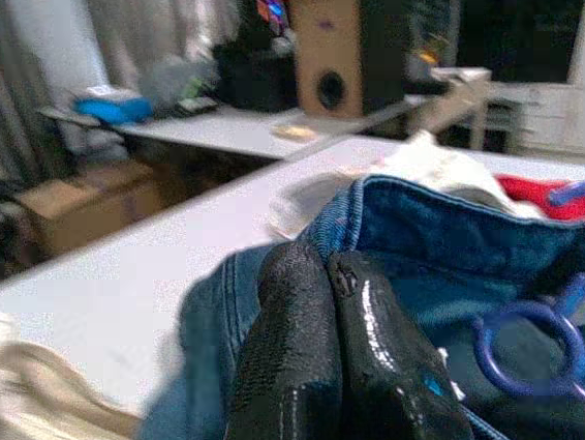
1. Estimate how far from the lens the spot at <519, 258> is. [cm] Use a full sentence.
The spot at <519, 258> has a depth from the camera of 16.9cm.
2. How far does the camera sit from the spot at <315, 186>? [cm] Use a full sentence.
The camera sees the spot at <315, 186> at a depth of 48.5cm.
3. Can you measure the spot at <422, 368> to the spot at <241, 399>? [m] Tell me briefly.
Straight-line distance, the spot at <422, 368> to the spot at <241, 399>: 0.027m.
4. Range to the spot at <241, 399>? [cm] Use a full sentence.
Seen from the camera, the spot at <241, 399> lies at a depth of 6.0cm.
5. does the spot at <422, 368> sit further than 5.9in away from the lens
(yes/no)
no
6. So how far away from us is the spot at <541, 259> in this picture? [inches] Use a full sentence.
From the viewpoint of this photo, the spot at <541, 259> is 6.8in away.
